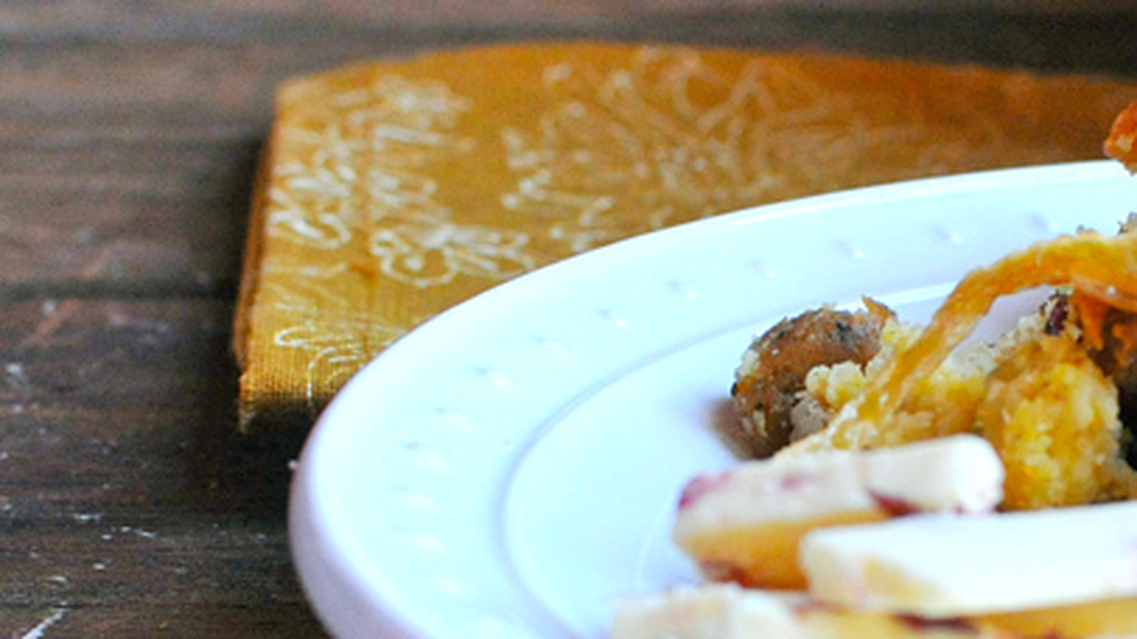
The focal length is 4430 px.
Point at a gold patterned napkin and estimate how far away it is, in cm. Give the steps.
Position in the image: (575, 172)
Edges: (247, 245), (1121, 82)
Size in pixels = √((1121 − 247)² + (245 − 82)²) = 889 px
Physical size ≈ 12.6 cm
Depth = focal length × physical size ÷ size in pixels = 4430 × 12.6 ÷ 889 = 62.8 cm
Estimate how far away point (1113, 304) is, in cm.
42.9
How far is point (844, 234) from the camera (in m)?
0.51
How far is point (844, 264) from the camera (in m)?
0.51
